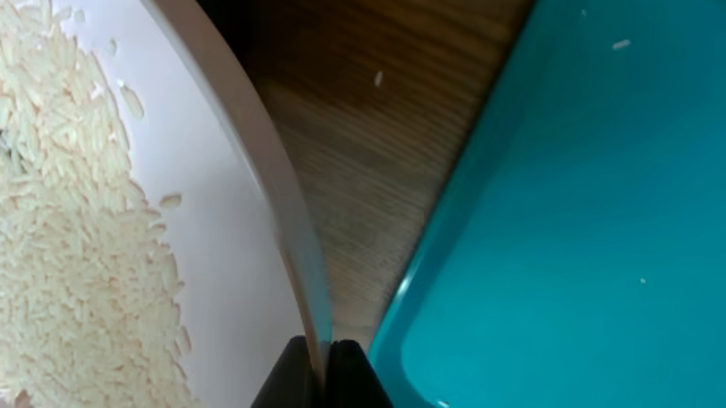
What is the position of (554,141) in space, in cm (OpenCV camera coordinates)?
(7.8, -2.6, 21.5)

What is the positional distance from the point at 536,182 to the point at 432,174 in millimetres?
45

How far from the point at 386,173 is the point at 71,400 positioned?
0.518ft

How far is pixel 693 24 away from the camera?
185 mm

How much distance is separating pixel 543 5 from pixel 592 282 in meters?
0.122

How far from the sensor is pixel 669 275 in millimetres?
225

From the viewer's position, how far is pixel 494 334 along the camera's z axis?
0.263 meters

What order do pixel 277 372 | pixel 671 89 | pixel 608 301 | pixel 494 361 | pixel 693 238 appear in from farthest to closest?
pixel 494 361 > pixel 608 301 > pixel 693 238 > pixel 671 89 > pixel 277 372

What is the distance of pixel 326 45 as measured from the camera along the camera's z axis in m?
0.229

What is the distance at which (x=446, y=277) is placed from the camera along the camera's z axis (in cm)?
25.8

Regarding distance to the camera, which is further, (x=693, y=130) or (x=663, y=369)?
(x=663, y=369)

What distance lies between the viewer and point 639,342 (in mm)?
242

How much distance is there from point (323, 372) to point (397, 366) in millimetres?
217

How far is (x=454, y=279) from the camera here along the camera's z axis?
0.844 feet

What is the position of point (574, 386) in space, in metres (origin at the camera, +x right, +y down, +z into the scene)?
(0.103, 0.089, 0.261)

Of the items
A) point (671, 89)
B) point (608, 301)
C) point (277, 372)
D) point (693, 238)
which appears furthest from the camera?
point (608, 301)

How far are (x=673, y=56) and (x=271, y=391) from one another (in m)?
0.189

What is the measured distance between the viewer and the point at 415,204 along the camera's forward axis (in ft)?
0.818

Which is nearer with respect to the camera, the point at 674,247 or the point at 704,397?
the point at 674,247

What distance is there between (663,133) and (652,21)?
4.3cm

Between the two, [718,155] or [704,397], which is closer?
[718,155]

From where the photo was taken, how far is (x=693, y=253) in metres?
0.219

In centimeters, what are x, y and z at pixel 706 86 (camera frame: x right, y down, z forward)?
(12.3, -4.3, 19.2)
